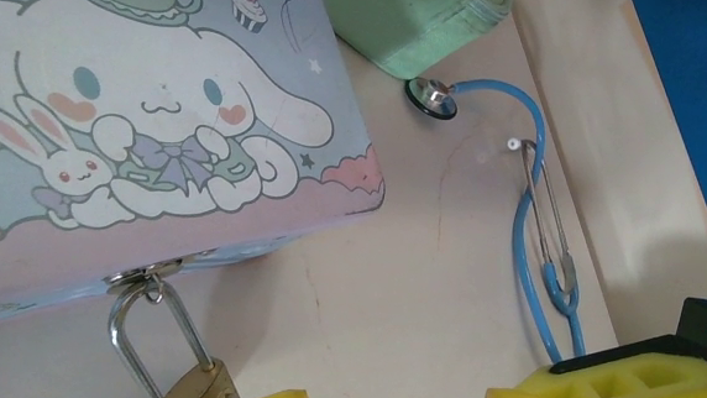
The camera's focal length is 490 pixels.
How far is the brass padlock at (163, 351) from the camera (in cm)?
16.7
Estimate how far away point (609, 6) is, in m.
0.641
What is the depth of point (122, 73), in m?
0.124
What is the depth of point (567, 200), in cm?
58.3
